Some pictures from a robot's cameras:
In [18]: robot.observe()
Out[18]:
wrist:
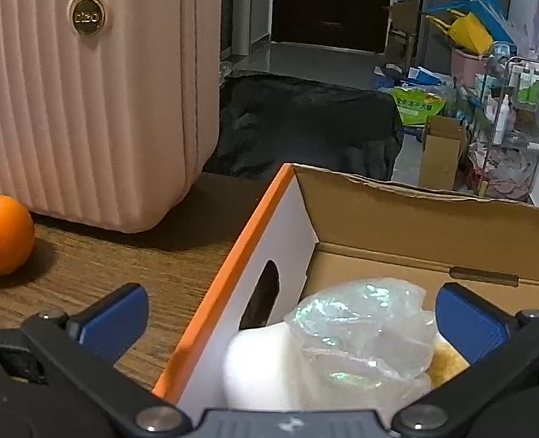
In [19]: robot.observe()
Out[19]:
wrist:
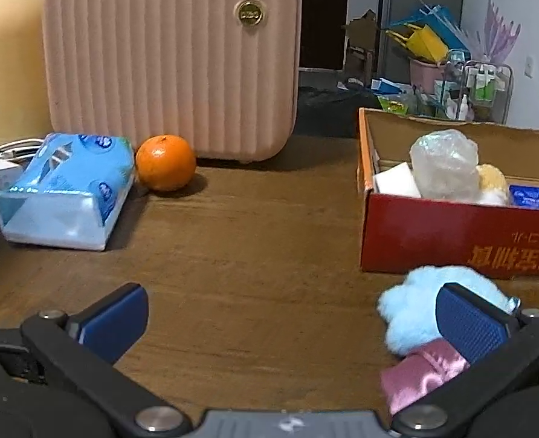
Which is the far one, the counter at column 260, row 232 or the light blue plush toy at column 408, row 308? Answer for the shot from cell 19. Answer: the counter
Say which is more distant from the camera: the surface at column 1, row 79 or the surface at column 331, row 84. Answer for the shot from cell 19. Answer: the surface at column 331, row 84
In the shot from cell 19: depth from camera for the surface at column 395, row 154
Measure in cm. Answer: 52.9 cm
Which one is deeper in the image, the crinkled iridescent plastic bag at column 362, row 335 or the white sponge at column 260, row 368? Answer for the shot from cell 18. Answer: the white sponge
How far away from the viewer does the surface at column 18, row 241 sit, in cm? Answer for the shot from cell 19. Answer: 36.0 cm
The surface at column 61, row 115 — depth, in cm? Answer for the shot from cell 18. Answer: 29.0 cm
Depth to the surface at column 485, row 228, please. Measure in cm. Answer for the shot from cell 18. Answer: 30.3 cm
